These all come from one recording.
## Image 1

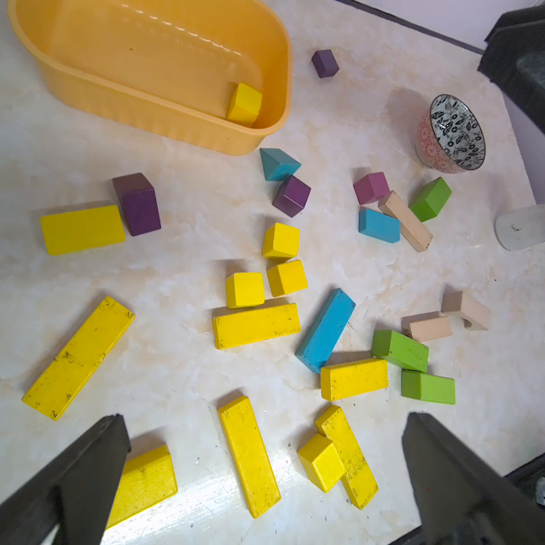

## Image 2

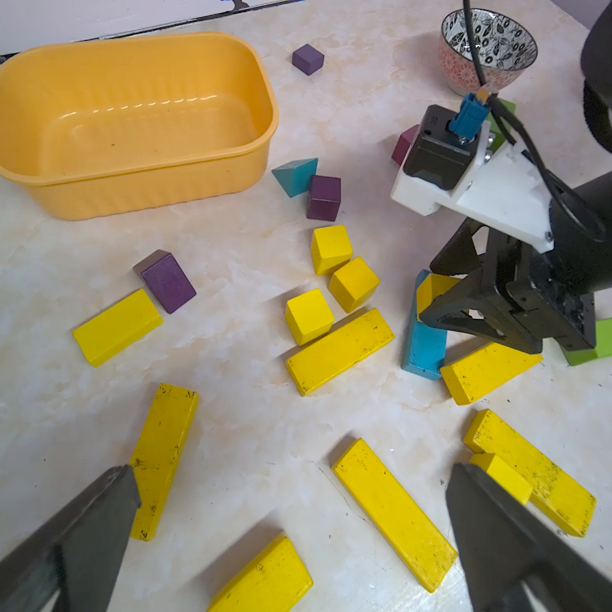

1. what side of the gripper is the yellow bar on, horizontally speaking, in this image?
Left.
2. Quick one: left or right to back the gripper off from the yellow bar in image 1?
Left.
